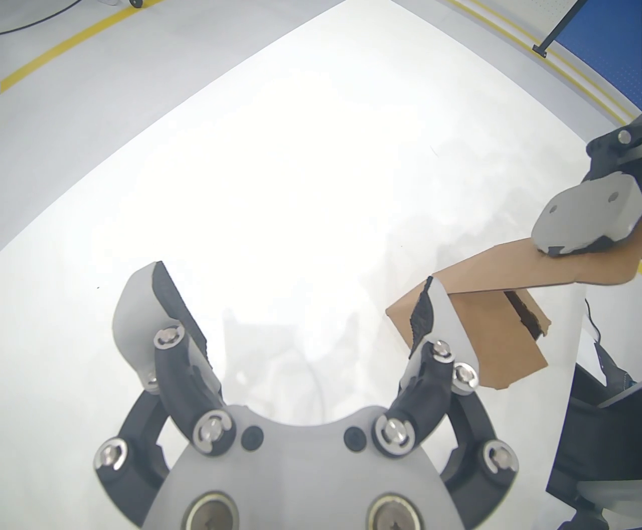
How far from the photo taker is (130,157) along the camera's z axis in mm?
240

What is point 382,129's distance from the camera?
32.9 centimetres

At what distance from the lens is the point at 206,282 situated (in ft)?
0.720

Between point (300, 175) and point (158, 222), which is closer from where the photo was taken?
point (158, 222)

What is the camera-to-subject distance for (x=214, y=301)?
0.216 meters

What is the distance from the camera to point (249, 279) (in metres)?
0.229

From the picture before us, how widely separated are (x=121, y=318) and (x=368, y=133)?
349mm

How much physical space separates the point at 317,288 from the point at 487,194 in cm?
29.4

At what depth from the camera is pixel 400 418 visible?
5.3 cm

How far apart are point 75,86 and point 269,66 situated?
1403mm

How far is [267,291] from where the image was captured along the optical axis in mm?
229

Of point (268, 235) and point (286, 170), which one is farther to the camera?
point (286, 170)

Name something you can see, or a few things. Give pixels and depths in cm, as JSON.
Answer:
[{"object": "carton", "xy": [481, 331], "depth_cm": 16.0}]

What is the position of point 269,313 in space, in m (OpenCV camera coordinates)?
(-0.034, 0.041, 0.223)

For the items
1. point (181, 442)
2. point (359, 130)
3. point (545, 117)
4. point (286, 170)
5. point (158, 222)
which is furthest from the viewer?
point (545, 117)

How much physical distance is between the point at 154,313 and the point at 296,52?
433mm

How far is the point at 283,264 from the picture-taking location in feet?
0.788

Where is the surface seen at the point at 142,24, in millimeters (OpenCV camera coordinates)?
(-935, -1398, 1227)
